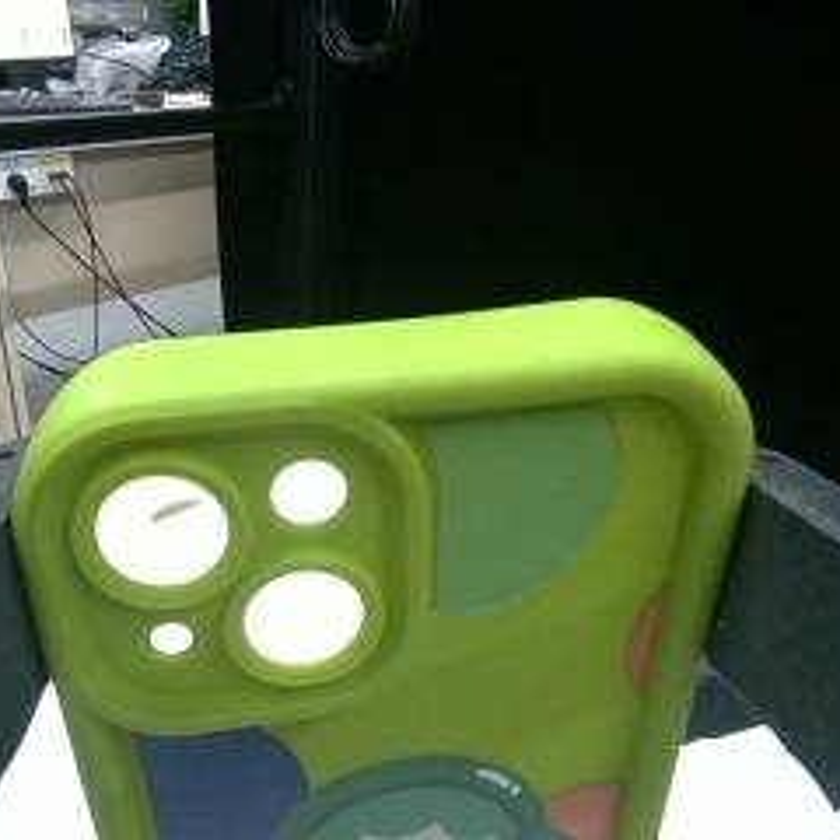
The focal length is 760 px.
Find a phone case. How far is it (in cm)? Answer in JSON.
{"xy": [376, 526], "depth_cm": 8.1}
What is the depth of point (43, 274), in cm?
165.0
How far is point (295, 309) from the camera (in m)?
1.515
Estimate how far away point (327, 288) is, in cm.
149.6
